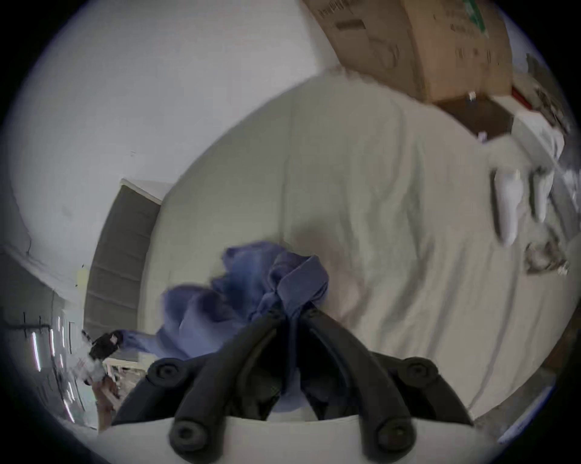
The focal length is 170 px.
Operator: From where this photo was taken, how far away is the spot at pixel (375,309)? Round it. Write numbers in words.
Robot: twenty centimetres
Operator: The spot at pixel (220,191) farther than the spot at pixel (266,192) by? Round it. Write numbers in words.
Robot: thirteen centimetres
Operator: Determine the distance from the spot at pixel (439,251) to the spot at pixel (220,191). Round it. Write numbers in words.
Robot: fifty-eight centimetres
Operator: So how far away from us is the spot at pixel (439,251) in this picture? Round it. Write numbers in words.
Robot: eighteen centimetres
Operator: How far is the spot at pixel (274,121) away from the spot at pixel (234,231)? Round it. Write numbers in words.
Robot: forty-four centimetres
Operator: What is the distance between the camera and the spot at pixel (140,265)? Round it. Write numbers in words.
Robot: eighty-one centimetres
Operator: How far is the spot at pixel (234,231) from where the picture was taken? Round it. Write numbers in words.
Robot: forty centimetres
